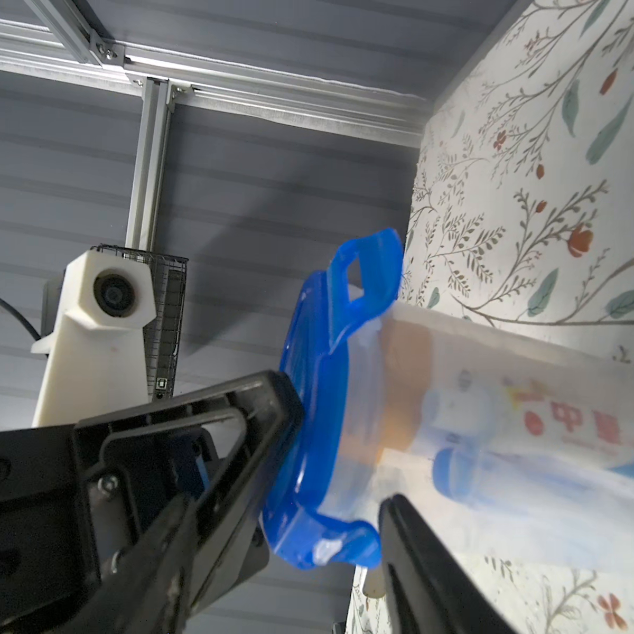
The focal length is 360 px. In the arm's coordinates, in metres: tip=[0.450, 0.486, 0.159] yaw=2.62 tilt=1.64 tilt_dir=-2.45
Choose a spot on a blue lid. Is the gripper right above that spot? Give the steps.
Blue lid: pixel (343, 313)
Where the gripper would land: (295, 513)
Offset right in the picture ≈ 0.051 m
Offset up in the picture ≈ 0.004 m
Picture right, in the arm's axes = (cos(yaw), sin(yaw)) = (cos(2.62), sin(2.62)) = (-0.867, 0.498)
Picture up, in the arm's axes = (-sin(yaw), cos(yaw)) = (-0.498, -0.867)
Move = offset right · picture right + offset up · picture up = 0.051 · (-0.867, 0.498) + 0.004 · (-0.498, -0.867) = (-0.046, 0.022) m
New position = tip + move = (0.450, 0.486) + (-0.046, 0.022) = (0.404, 0.508) m
Distance to move = √((-0.046)² + 0.022²) = 0.051 m
Lined up (within 0.02 m)? 0.051 ≥ 0.02, so no
